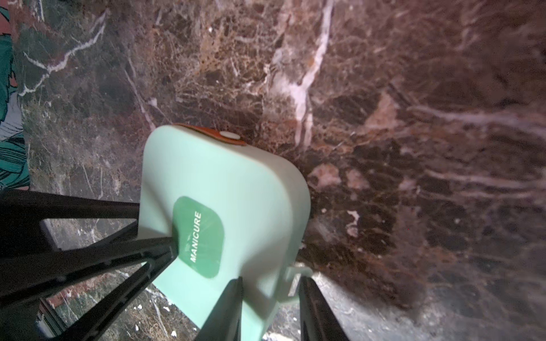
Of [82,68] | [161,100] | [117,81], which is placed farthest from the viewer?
[82,68]

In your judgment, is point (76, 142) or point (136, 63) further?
point (76, 142)

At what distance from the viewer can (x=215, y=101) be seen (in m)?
0.124

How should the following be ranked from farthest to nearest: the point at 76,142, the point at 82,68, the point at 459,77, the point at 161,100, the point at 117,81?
the point at 76,142
the point at 82,68
the point at 117,81
the point at 161,100
the point at 459,77

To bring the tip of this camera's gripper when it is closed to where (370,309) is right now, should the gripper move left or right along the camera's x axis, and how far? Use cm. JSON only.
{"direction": "right", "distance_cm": 5.0}

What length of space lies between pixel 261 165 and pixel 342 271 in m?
0.069

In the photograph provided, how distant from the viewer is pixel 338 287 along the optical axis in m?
0.103

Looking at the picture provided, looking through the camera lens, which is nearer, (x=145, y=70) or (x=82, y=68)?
(x=145, y=70)

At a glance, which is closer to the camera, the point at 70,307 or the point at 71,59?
the point at 71,59

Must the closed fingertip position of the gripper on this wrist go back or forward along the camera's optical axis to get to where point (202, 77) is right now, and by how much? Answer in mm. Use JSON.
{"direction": "forward", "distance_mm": 31}

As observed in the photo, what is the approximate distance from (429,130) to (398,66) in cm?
2.8

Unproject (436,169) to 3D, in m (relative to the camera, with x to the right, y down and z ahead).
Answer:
(0.068, -0.002, 0.078)

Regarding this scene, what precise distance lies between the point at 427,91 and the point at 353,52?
0.034m

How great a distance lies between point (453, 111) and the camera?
73 mm

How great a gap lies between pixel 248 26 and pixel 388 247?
0.423ft

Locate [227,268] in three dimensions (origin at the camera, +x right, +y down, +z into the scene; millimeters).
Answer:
(-21, 44, 96)

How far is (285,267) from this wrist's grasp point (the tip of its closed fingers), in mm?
16

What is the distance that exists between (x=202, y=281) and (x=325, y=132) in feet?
0.329

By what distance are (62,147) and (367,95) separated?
0.354 m

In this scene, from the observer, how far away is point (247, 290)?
0.296 ft

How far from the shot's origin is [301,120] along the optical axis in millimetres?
100

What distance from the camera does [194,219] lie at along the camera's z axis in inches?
4.08

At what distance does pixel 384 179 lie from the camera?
8.6cm

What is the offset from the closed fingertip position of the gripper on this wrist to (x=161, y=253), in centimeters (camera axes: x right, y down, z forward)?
(-6.6, -0.6, 1.9)

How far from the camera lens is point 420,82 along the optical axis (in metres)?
0.076

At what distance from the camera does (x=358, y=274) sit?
0.098m

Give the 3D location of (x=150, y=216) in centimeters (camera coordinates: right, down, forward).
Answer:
(-7.8, 2.5, 12.4)
